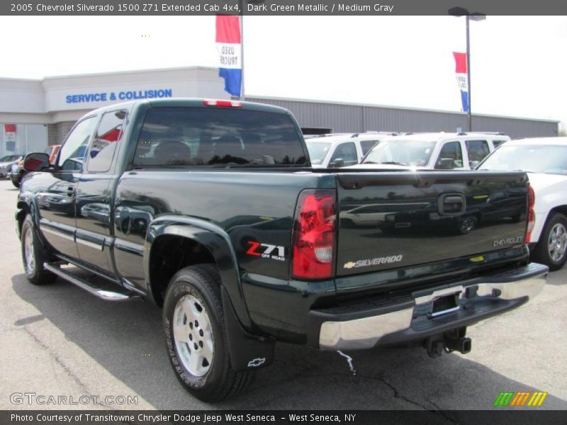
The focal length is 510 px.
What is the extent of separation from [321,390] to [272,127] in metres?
2.45

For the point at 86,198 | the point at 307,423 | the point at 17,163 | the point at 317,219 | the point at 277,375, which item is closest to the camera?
the point at 317,219

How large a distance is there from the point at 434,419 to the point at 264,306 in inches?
50.9

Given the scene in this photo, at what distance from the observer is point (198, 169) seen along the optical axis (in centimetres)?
424

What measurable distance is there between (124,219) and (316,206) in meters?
1.99

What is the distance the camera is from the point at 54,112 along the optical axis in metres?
32.6

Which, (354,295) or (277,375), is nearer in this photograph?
(354,295)

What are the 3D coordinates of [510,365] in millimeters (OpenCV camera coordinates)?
(1703, 1150, 3844)

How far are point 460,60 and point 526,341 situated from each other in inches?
671

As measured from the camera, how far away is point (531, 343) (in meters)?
4.29

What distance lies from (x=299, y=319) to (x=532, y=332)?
9.46 ft

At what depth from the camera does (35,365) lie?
154 inches

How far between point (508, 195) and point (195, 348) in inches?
92.4

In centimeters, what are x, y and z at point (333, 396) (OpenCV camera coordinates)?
(33, 122, 341)

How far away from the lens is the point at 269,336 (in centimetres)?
295

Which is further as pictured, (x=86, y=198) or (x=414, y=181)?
(x=86, y=198)

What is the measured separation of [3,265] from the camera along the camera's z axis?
7453 mm

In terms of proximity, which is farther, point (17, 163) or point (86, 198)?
point (17, 163)

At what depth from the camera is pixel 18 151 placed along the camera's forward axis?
111ft

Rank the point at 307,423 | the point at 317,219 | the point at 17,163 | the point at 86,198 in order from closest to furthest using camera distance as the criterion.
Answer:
the point at 317,219
the point at 307,423
the point at 86,198
the point at 17,163

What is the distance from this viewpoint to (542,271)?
3564 mm

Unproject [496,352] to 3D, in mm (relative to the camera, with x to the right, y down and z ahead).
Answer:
(1704, 1120, 4102)

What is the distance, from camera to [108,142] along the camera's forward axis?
15.0 ft
